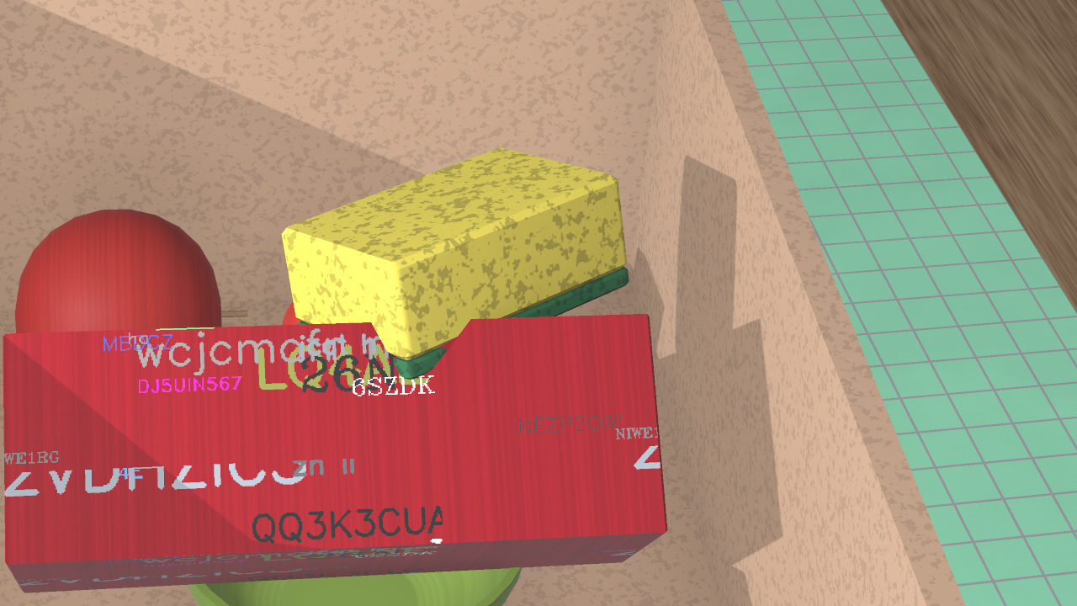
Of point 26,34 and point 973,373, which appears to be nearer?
point 26,34

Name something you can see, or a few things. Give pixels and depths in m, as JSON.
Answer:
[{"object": "sponge", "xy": [460, 252], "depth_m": 0.664}]

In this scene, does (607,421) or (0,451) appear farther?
(0,451)

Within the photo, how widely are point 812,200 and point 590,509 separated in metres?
0.36

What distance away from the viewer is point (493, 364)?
2.197ft

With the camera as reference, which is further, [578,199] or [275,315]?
[275,315]

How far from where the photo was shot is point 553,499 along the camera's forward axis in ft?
2.17

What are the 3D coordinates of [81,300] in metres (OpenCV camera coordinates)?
(-0.166, -0.001, 0.780)

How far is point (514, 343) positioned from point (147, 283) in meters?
0.18

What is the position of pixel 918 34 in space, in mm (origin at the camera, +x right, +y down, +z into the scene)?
(401, -283, 2268)

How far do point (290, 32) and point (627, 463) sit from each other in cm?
24.7

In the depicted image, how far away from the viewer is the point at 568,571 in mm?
793

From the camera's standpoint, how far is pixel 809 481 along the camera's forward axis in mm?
665

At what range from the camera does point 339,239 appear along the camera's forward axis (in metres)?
0.68

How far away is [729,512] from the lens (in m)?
0.77

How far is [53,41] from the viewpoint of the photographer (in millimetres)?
806

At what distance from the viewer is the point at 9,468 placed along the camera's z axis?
63.8 centimetres

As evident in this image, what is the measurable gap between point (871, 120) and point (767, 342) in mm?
364
